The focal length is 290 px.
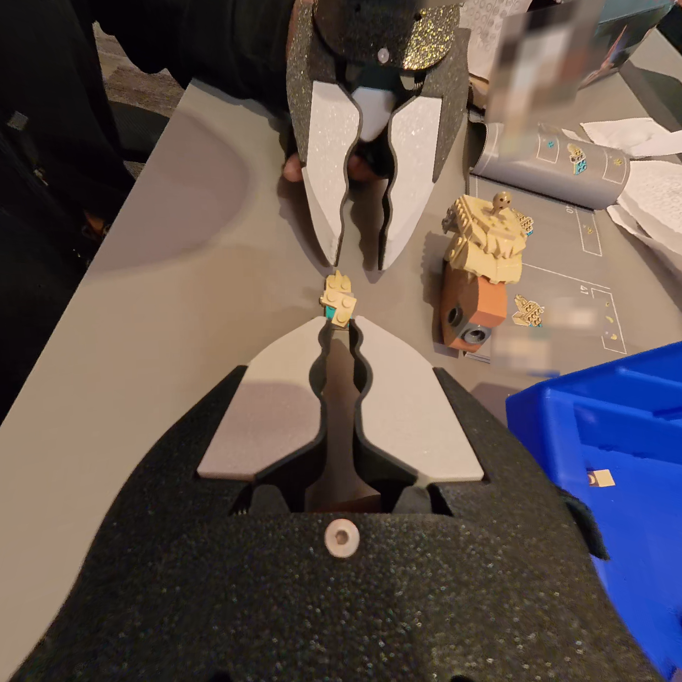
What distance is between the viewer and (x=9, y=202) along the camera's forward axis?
15.2cm

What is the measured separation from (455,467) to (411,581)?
2.7 cm

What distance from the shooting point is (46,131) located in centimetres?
17.1

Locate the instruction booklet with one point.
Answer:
[575, 295]

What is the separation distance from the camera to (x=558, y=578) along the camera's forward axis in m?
0.05

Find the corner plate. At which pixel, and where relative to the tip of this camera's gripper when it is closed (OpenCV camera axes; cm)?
(341, 308), offset (0.0, -1.1, 3.4)

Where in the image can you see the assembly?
(336,286)

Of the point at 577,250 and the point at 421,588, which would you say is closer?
the point at 421,588

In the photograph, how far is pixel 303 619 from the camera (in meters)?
0.04

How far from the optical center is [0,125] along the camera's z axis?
5.91 inches

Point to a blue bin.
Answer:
[597, 461]

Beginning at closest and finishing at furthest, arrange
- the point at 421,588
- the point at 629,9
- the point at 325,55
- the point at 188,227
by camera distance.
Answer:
the point at 421,588, the point at 325,55, the point at 188,227, the point at 629,9

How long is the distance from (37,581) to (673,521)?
0.31 metres

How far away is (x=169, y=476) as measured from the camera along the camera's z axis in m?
0.06

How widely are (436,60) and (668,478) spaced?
271 mm

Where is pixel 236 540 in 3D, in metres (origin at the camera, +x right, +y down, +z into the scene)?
(-0.018, 0.034, 0.049)

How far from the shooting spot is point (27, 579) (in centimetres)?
11.3

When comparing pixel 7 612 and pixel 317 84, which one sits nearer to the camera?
pixel 7 612

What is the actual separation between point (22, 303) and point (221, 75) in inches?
9.42

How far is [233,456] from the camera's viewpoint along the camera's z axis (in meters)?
0.07

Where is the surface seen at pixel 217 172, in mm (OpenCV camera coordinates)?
(-95, -130, 222)
